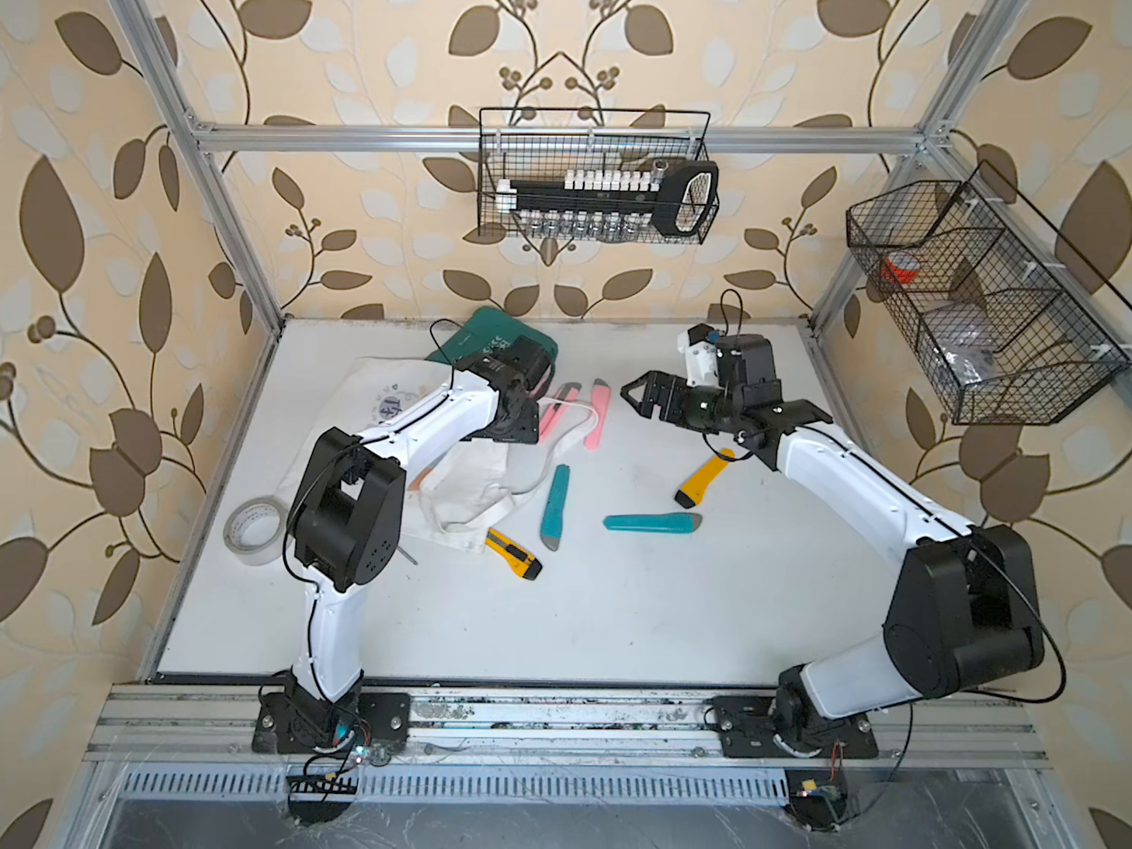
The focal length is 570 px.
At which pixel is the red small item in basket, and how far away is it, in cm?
(898, 265), 89.3 cm
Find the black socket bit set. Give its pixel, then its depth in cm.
(679, 197), 85.1 cm
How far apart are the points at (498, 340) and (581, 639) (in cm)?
55.9
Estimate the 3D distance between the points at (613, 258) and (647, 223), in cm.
24.9
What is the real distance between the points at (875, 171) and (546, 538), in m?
0.848
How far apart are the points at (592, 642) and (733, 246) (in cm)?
77.0
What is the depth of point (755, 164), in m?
0.990
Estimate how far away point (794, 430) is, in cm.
60.6
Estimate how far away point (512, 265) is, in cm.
115.0
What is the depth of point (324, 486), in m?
0.530
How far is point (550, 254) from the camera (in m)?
1.132
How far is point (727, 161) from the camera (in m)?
0.981
